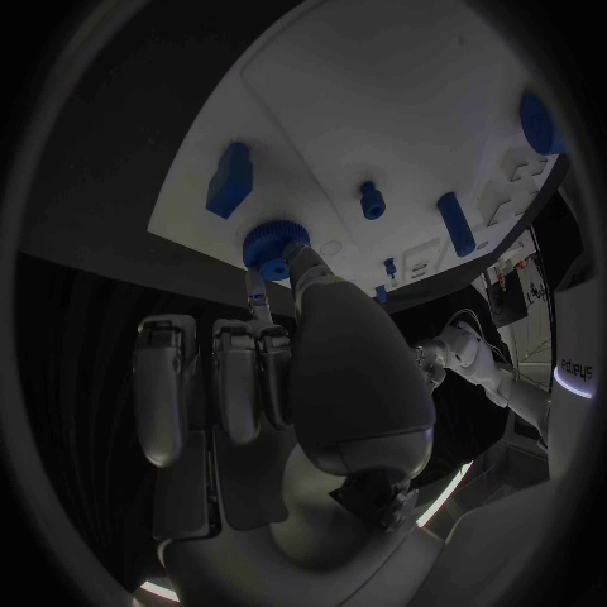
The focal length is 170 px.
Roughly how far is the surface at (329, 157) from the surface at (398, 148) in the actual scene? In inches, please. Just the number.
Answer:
1.4
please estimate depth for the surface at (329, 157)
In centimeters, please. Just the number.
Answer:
6.8
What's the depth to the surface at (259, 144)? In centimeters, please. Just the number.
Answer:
6.9
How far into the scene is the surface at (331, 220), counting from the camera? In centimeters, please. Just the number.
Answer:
13.1
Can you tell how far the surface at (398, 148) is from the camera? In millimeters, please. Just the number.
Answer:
62
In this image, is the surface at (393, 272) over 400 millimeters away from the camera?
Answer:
no
